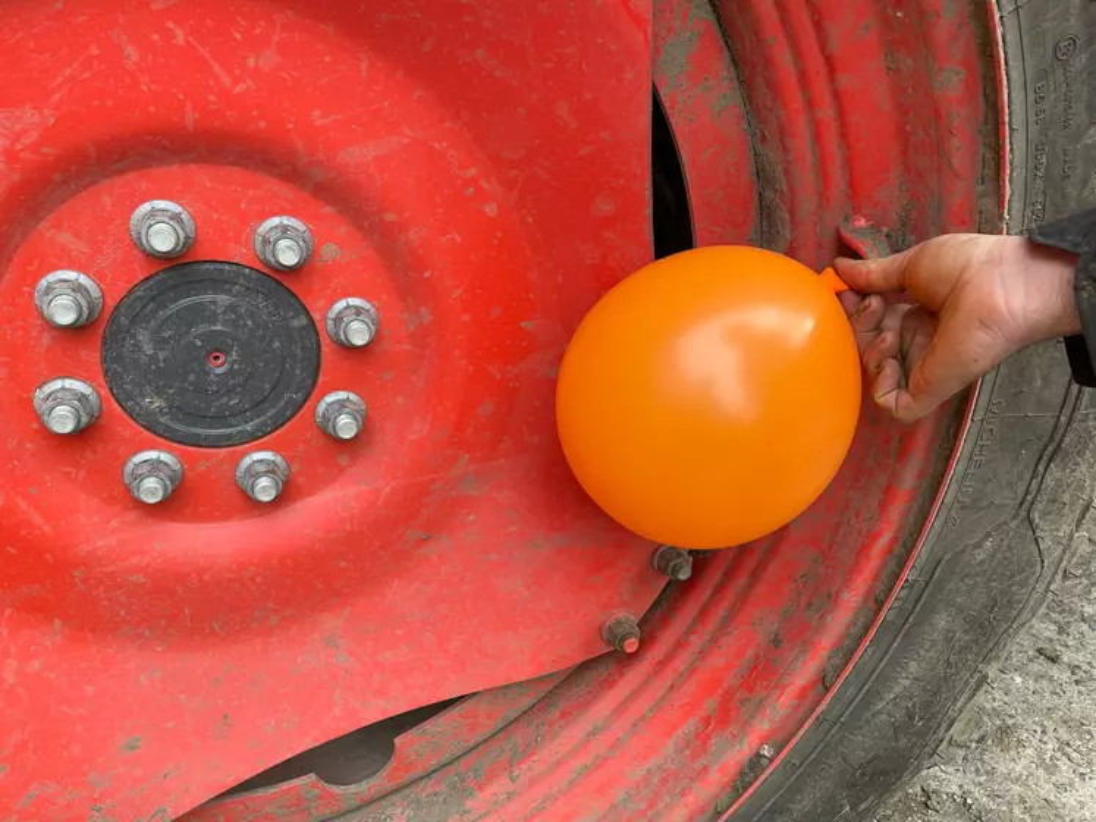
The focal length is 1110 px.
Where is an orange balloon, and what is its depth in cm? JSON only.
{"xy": [709, 397], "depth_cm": 69.0}
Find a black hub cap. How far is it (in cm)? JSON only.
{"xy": [212, 354], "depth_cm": 79.5}
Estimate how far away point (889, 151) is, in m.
0.80
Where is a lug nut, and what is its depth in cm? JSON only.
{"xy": [68, 300], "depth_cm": 76.0}
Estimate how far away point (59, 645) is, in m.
0.83
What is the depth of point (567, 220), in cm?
83.3
